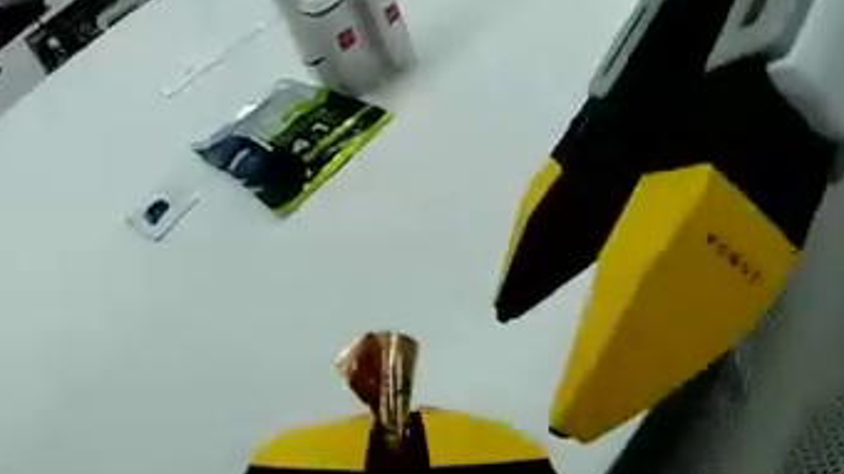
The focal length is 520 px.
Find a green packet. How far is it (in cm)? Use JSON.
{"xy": [304, 132], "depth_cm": 40.3}
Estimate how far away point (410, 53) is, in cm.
43.2
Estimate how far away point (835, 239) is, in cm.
18.6
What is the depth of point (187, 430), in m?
0.24
